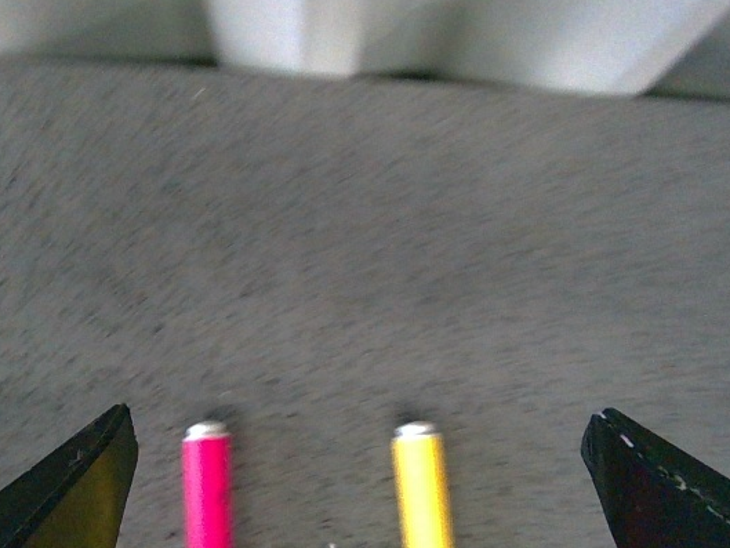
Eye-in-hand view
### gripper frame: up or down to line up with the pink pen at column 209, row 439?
down

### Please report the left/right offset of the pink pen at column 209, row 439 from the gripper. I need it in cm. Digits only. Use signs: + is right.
-4.1

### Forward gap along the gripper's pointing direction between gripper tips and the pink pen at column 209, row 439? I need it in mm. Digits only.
63

